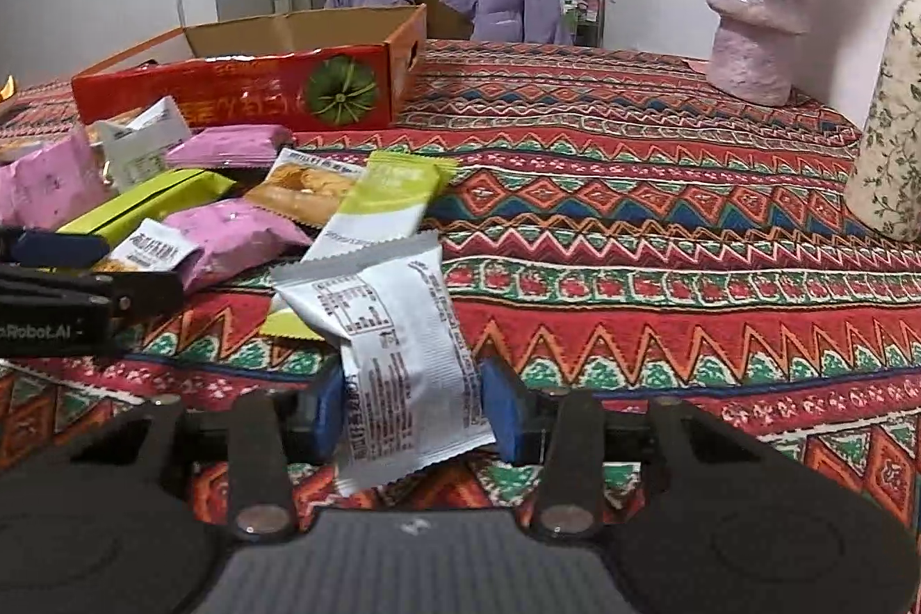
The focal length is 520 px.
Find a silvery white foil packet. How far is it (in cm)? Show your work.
Pixel: (395, 349)
Edges: (354, 252), (416, 470)
Span in pixels = sqrt((416 - 354)**2 + (470 - 252)**2) = 227 px
Actual span ~ 6.2 cm
Distance from the camera = focal length * actual span / span in pixels = 520 * 6.2 / 227 = 14.2 cm
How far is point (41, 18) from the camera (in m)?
2.599
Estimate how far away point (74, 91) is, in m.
0.406
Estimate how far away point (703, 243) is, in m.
0.258
